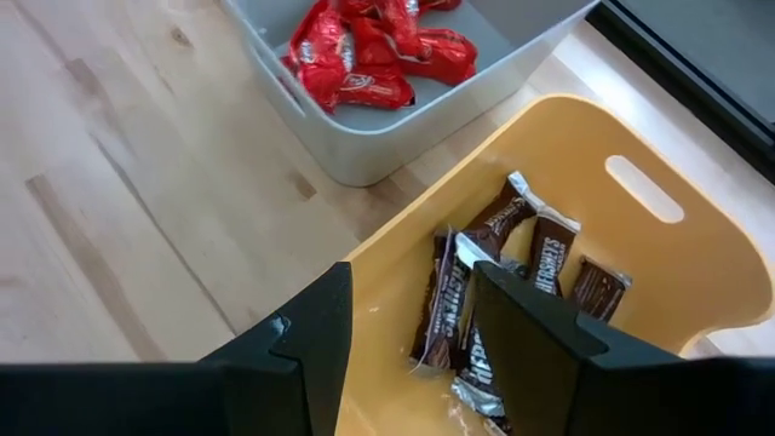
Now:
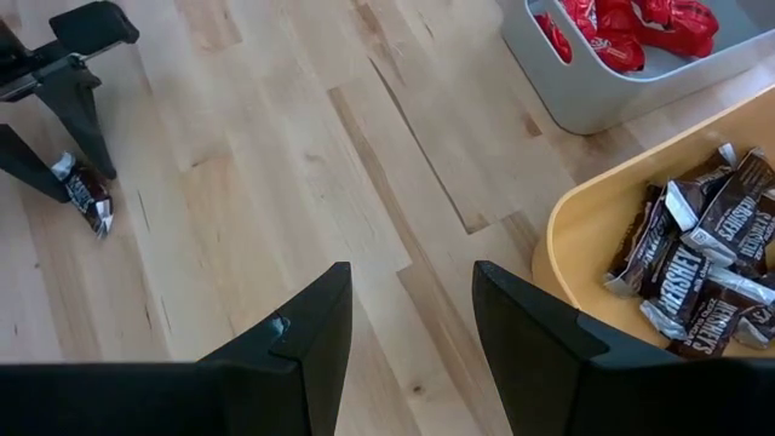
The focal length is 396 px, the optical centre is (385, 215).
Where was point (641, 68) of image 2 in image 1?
[413, 102]
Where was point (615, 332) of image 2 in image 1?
on the gripper
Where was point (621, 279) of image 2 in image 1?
[424, 363]
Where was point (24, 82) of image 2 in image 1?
out of view
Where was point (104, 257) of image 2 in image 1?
out of view
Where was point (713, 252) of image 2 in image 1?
hidden
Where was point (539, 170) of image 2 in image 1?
[319, 238]
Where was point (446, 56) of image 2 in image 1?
[191, 115]
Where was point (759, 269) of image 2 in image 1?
hidden
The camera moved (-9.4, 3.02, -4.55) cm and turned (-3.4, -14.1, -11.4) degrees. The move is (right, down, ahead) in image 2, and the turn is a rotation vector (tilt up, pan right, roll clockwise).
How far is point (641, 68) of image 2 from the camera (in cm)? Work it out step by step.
Match in image 1: (413, 102)
Lens distortion: small
Without the rotation = (413, 102) rotated by (3.4, 14.1, 11.4) degrees = (542, 87)
Shift in x = 542 - 641 = -99 px
Pixels from centre = 542 - 385 = 157 px
Depth = (focal length * move right - pixels from centre * move ahead) / shift = (396 * (-9.4) - 157 * (-4.55)) / (-99) = (-3722.4 - (-714.35)) / (-99) = -3008.05 / (-99) = 30.4 cm
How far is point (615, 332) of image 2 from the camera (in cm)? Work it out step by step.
Match in image 1: it moves with the camera, so can't triangulate
Estimated depth: about 6.7 cm
